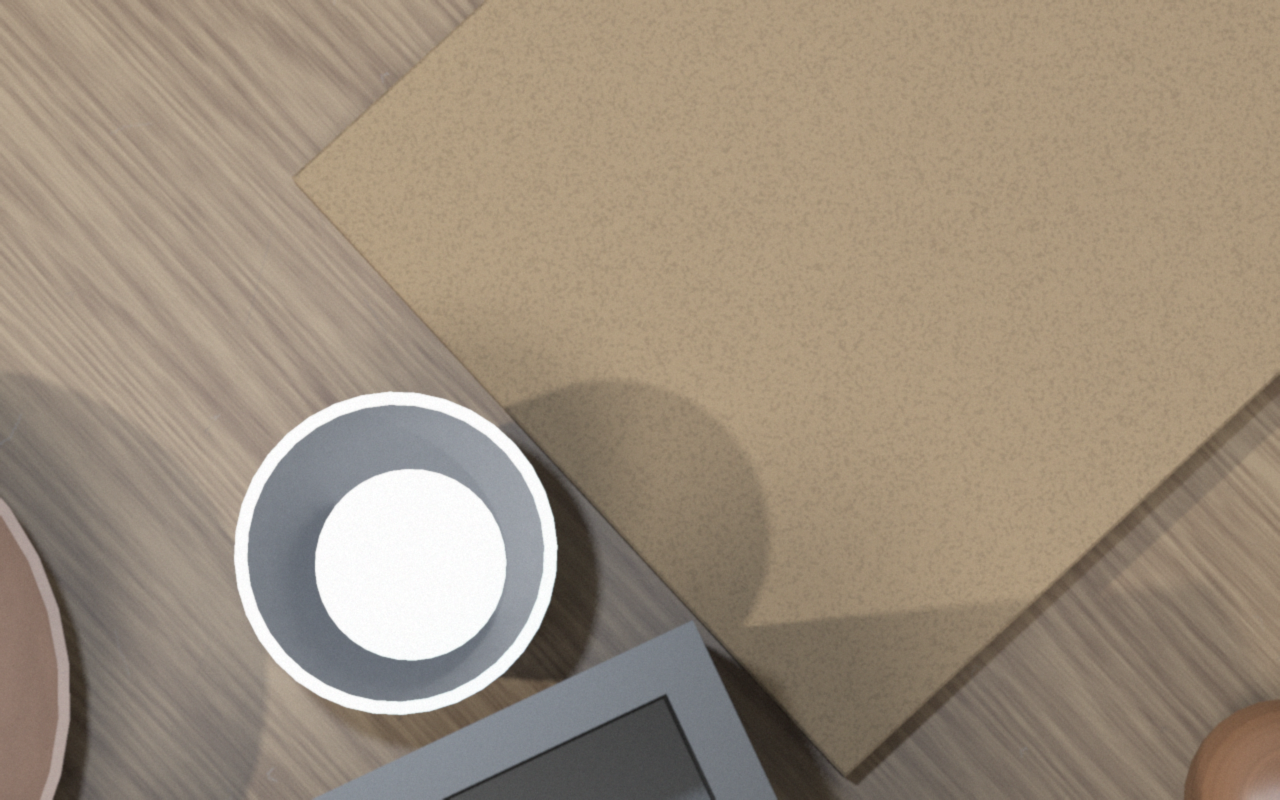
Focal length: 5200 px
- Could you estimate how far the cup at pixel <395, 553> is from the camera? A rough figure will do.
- 5 feet
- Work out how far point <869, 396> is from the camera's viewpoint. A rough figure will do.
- 5 feet
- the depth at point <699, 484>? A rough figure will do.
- 5 feet
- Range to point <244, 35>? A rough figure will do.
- 5 feet
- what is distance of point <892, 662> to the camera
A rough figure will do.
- 5 feet
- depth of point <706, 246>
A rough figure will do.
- 5 feet
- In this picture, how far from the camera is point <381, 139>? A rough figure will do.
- 5 feet
